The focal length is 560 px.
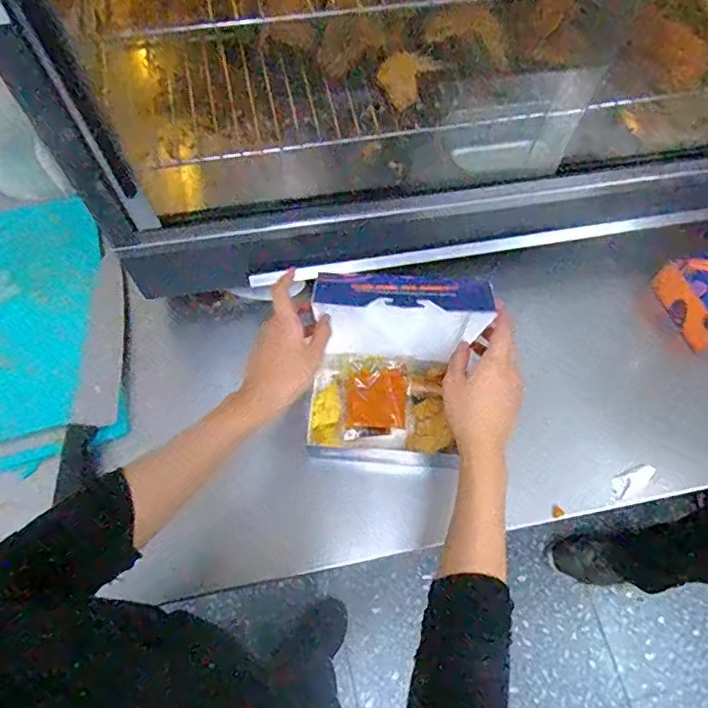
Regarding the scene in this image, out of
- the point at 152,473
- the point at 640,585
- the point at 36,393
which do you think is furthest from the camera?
the point at 640,585

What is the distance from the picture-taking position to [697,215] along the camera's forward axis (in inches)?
27.31

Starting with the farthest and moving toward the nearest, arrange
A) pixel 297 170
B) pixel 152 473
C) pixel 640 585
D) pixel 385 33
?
pixel 640 585
pixel 297 170
pixel 385 33
pixel 152 473

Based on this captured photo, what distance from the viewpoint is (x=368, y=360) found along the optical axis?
2.021 feet

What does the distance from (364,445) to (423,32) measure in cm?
43.8

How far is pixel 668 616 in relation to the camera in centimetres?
125.8

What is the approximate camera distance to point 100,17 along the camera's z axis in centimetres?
47.1

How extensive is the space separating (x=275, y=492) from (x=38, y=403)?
29.1 centimetres

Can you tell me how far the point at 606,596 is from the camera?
4.253ft

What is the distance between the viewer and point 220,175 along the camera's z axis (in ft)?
2.379

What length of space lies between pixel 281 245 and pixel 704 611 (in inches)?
50.82

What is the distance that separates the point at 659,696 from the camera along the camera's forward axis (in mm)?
1209

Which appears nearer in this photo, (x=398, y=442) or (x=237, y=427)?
(x=237, y=427)

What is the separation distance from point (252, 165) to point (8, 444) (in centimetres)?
44.3

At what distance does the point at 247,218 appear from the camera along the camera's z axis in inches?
22.24

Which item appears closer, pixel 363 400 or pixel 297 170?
pixel 363 400

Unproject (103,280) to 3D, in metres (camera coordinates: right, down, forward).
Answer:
(-0.294, -0.086, 0.652)

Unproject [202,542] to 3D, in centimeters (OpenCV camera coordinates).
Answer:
(-17.2, 21.5, 63.2)

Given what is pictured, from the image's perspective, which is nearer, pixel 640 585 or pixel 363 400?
pixel 363 400

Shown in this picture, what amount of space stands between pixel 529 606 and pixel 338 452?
965 mm

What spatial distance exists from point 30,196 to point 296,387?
0.560 m

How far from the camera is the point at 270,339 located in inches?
19.98

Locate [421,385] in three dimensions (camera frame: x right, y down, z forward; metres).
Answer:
(0.074, 0.035, 0.610)
